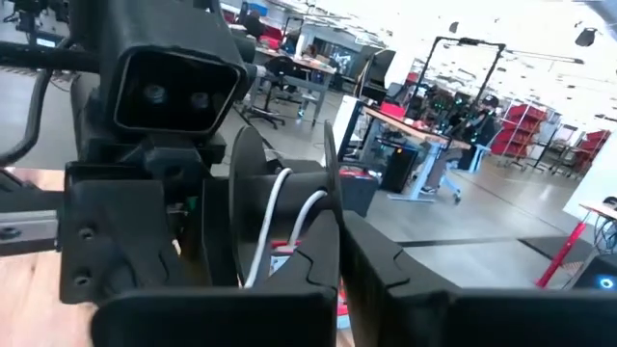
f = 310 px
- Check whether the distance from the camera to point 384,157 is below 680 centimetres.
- yes
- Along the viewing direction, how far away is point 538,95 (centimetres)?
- about 479.6 centimetres
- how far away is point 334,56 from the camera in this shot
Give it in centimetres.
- about 511.0 centimetres
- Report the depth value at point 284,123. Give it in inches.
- about 198.7 inches
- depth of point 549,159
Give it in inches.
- about 207.2 inches
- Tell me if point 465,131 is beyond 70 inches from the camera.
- yes
